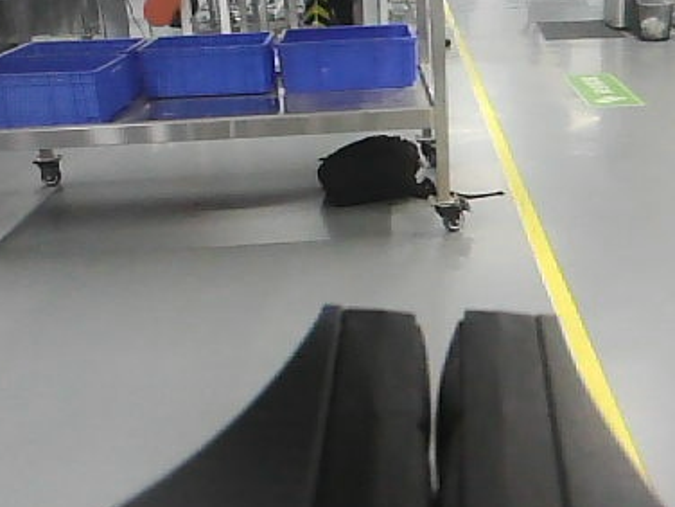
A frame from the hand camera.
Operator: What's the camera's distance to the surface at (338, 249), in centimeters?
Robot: Looks like 248.6 cm.
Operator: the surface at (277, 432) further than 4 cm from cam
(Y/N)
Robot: Y.
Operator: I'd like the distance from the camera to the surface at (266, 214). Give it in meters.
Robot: The camera is 2.761 m from the surface at (266, 214).
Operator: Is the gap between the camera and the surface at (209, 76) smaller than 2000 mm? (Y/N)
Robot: N.
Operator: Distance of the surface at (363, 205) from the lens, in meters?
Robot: I'd estimate 2.777 m.
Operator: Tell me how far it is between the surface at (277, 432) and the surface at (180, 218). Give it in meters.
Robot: Best guess: 2.728 m.
